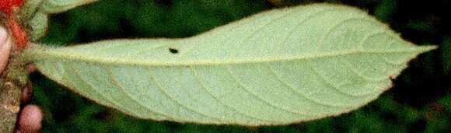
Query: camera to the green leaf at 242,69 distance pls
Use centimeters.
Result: 49.0 centimeters
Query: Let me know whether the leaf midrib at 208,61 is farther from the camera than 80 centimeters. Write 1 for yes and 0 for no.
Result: 0
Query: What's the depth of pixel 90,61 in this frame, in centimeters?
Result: 48.3 centimeters
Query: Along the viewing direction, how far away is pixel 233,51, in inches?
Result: 19.2 inches
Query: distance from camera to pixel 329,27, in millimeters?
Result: 476 millimeters
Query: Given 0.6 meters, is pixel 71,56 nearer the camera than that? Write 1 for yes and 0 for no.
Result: 1
